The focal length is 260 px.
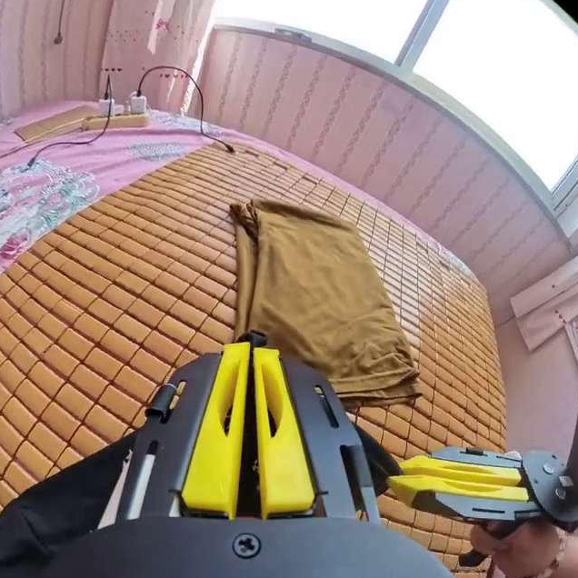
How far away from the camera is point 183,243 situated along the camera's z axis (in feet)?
1.028

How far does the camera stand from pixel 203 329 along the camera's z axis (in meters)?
0.245

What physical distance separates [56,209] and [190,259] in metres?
0.245

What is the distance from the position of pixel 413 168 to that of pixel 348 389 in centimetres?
105.4

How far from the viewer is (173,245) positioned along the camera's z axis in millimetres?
305

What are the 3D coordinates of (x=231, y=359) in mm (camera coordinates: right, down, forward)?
(-25, 30, 105)

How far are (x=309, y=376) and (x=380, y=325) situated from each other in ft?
0.817

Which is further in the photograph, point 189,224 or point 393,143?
point 393,143

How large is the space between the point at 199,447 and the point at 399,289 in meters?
0.425

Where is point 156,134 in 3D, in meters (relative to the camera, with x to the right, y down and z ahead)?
(-0.300, -0.392, 0.524)

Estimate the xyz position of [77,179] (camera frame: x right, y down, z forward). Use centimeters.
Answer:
(-35.6, -21.7, 34.0)

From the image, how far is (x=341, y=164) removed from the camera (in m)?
1.068

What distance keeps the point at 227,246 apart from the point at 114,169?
29.4cm

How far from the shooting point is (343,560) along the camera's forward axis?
3.2cm

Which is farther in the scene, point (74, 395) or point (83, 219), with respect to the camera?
point (83, 219)

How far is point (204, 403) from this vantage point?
0.077 meters

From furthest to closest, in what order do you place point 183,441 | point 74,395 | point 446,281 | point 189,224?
1. point 446,281
2. point 189,224
3. point 74,395
4. point 183,441

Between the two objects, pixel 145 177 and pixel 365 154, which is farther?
pixel 365 154

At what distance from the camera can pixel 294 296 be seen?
11.64 inches

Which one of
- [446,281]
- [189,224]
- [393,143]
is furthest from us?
[393,143]

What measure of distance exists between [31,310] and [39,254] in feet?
0.298

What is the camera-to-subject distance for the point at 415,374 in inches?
11.31

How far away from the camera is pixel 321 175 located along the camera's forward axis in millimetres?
617
